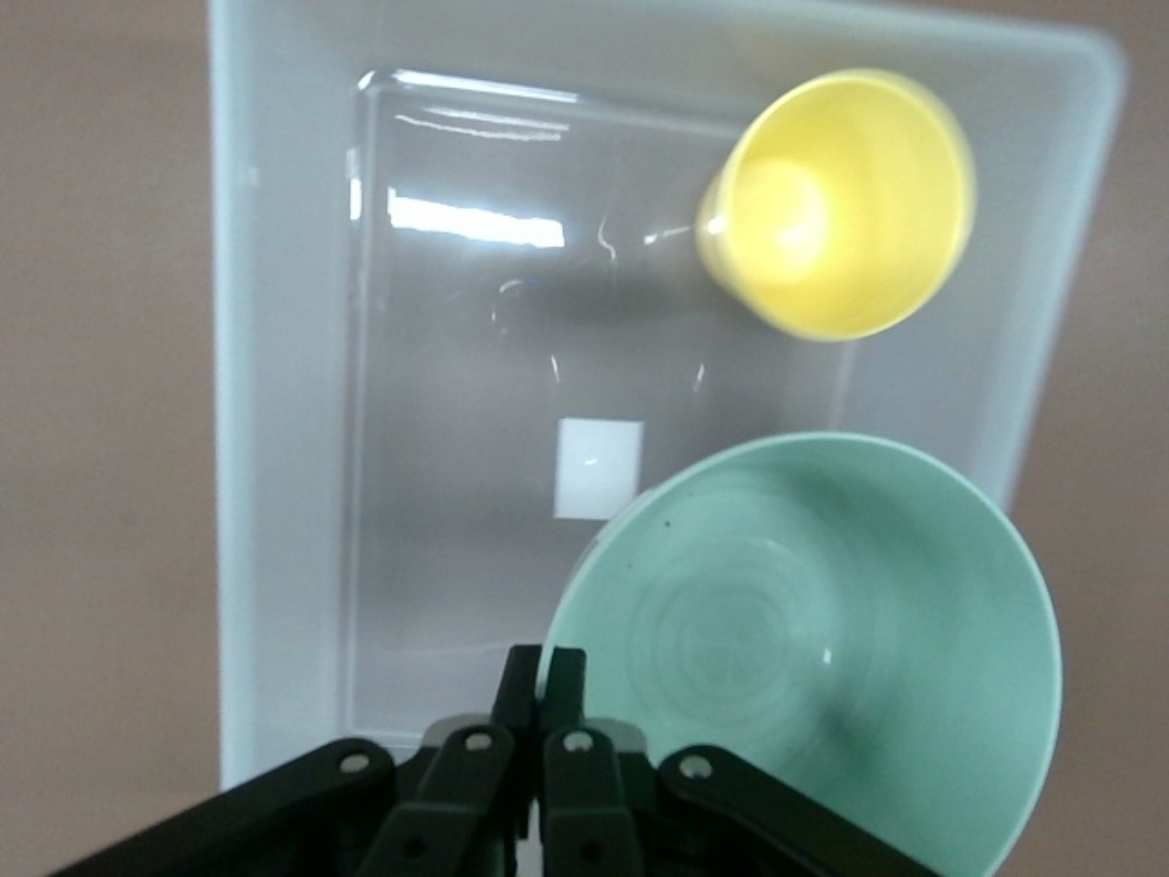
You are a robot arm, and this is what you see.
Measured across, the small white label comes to 3.7 centimetres.
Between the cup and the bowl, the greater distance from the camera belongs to the cup.
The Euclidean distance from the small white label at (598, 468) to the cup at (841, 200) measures 14.9 centimetres.
